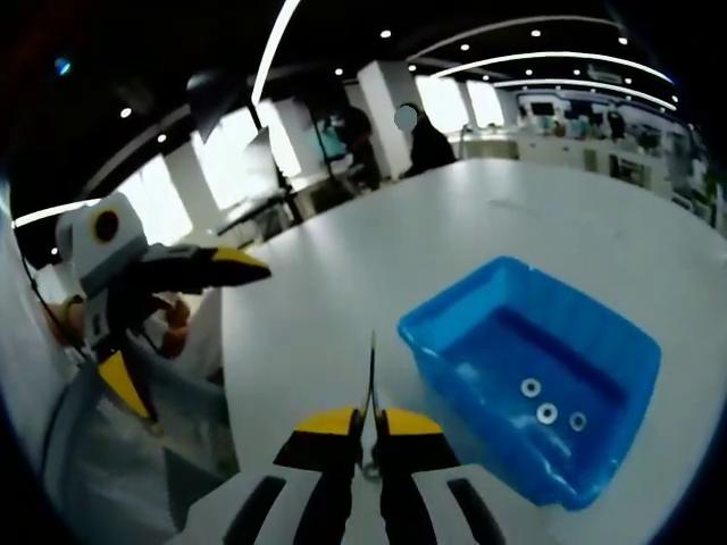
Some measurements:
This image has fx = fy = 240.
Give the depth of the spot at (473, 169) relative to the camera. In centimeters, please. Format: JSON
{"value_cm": 75.2}
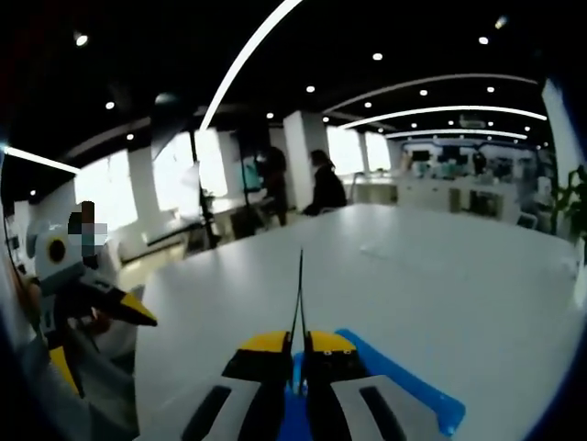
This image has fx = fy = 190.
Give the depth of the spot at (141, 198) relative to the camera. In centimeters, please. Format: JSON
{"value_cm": 301.5}
